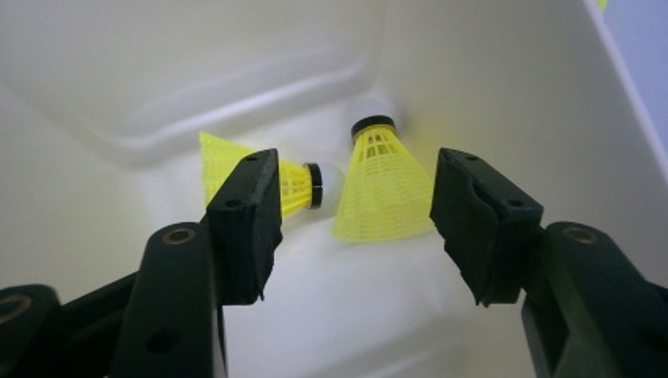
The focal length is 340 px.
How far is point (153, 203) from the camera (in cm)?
20.7
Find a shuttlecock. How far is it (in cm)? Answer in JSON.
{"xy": [388, 186], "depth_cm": 17.0}
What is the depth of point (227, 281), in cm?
8.2
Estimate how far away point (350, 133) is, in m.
0.219
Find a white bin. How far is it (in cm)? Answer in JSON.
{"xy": [128, 74], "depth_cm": 18.6}
